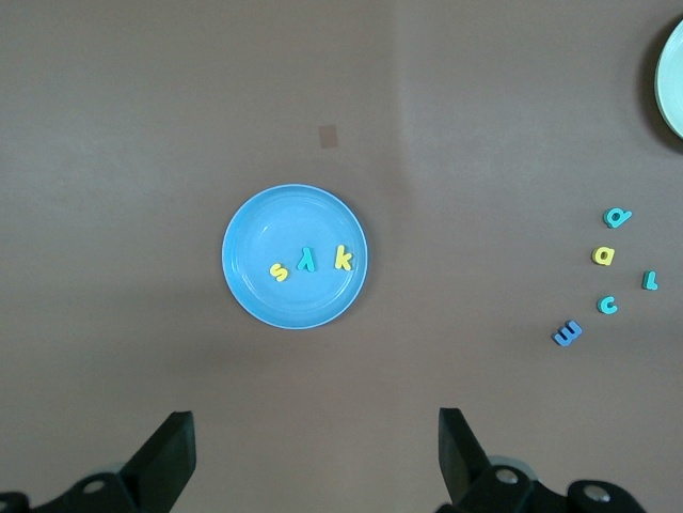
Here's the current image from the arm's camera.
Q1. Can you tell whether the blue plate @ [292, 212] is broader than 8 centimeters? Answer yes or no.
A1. yes

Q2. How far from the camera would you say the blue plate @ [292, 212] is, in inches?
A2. 22.5

